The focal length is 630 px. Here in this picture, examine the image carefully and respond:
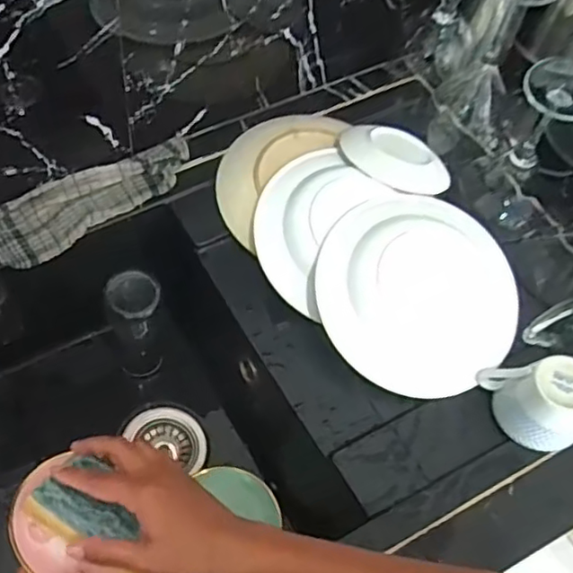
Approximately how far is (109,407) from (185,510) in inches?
18.76

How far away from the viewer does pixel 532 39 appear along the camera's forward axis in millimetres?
967

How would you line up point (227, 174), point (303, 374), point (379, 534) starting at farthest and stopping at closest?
point (227, 174) → point (303, 374) → point (379, 534)

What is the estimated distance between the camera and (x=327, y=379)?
2.190 feet

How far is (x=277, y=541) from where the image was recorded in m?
0.421

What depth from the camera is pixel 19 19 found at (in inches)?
22.56

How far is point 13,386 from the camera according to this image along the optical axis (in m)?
0.810

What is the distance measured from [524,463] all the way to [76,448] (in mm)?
446

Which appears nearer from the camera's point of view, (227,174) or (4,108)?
(4,108)

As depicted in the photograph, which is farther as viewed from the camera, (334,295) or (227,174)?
(227,174)

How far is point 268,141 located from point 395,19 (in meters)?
0.242

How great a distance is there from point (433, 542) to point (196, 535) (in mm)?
271

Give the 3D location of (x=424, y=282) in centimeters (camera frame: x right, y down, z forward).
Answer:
(14.1, 0.1, 69.6)

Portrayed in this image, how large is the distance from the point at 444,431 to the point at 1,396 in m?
0.566

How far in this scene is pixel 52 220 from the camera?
712 millimetres

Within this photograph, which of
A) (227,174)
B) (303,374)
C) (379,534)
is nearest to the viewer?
(379,534)

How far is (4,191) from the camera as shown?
2.319ft

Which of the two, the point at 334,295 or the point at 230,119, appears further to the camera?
the point at 230,119

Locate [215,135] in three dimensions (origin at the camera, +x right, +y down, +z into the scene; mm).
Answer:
(-94, -184, 819)

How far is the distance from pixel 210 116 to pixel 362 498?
48.3 cm

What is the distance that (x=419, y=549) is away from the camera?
0.579 metres

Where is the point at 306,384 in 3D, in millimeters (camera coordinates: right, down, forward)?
(19, 106, 663)

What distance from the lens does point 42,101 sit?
0.873 metres
